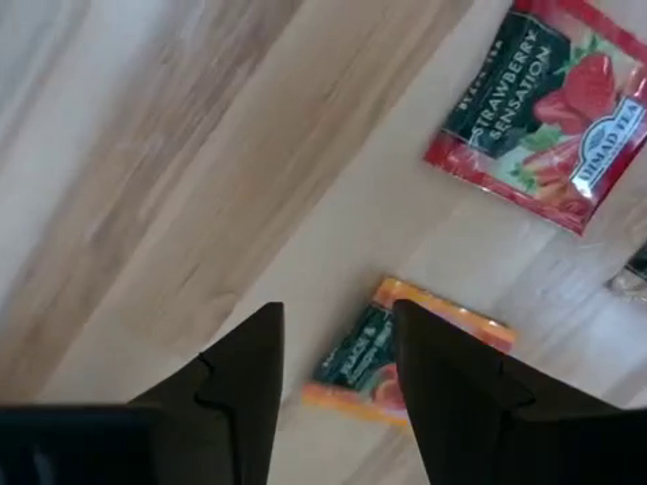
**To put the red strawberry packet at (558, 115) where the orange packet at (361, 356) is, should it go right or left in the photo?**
left

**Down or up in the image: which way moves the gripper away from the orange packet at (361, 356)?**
up

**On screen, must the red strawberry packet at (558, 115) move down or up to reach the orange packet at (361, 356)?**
down

